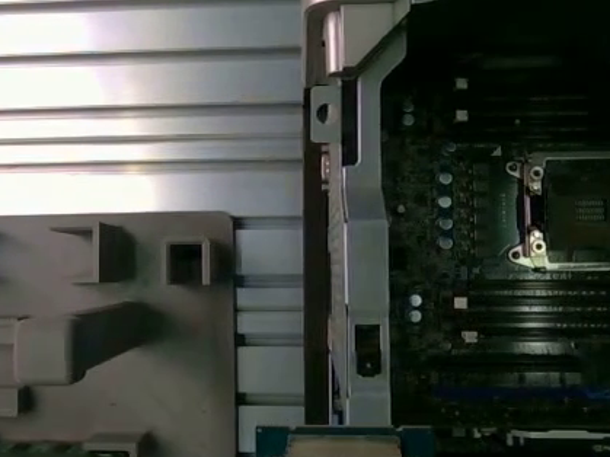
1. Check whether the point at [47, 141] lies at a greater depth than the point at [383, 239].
Yes
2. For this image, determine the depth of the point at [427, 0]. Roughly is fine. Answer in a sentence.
The point at [427, 0] has a depth from the camera of 0.23 m.
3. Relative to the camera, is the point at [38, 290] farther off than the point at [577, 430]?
Yes
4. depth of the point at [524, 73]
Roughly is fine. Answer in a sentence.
From the lens, the point at [524, 73] is about 0.38 m away.
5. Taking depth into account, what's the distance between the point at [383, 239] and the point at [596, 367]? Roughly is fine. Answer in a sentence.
From the point at [383, 239] to the point at [596, 367] it is 0.22 m.
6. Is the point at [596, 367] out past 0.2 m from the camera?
Yes
